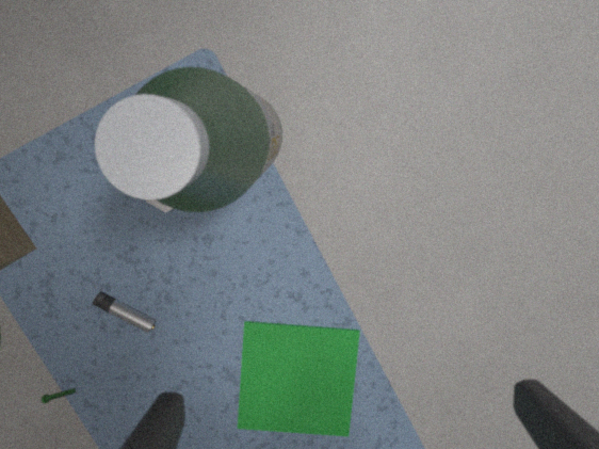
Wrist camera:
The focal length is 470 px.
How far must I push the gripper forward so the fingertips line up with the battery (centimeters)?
Around 20.7 centimeters
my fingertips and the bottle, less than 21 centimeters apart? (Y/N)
Y
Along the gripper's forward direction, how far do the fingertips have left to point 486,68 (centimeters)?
Around 21.8 centimeters
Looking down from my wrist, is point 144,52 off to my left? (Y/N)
Y
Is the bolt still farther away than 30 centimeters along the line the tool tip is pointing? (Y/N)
N
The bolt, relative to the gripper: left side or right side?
Left
